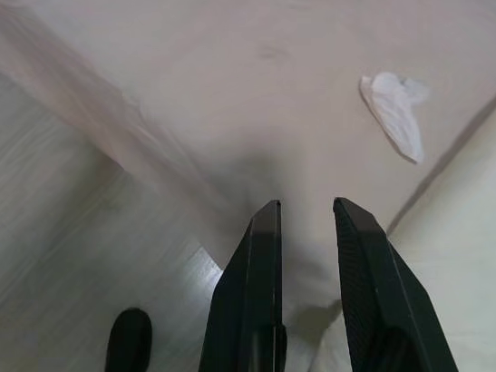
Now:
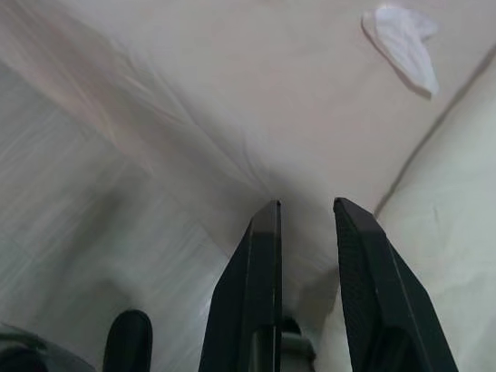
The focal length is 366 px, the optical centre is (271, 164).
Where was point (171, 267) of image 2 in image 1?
[170, 270]
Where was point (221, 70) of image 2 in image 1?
[226, 129]
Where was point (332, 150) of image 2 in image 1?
[324, 212]
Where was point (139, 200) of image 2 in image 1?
[139, 206]
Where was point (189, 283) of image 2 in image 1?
[186, 285]
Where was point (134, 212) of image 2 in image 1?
[135, 217]
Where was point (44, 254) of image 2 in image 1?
[49, 254]
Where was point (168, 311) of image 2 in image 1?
[165, 311]
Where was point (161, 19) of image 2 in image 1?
[171, 74]
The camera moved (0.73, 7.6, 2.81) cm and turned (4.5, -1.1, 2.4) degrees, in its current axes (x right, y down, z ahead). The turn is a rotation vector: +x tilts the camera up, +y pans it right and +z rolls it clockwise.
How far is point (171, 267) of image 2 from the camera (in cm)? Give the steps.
In image 1: (170, 270)
Lens distortion: small
Corrected for the turn = (170, 270) rotated by (-4.5, 1.1, -2.4) degrees = (180, 305)
Parallax in y = 305 - 267 = 38 px
Pixels from centre = 305 - 164 = 141 px
Depth = (focal length * move down - pixels from centre * move ahead) / parallax = (366 * 7.6 - 141 * 2.81) / 38 = (2781.6 - 396.21) / 38 = 2385.39 / 38 = 62.8 cm
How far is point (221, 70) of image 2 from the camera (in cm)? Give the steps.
In image 1: (226, 129)
Lens distortion: small
Corrected for the turn = (226, 129) rotated by (-4.5, 1.1, -2.4) degrees = (232, 160)
Parallax in y = 160 - 70 = 90 px
Pixels from centre = 160 - 164 = -4 px
Depth = (focal length * move down - pixels from centre * move ahead) / parallax = (366 * 7.6 - (-4) * 2.81) / 90 = (2781.6 - (-11.24)) / 90 = 2792.84 / 90 = 31.0 cm
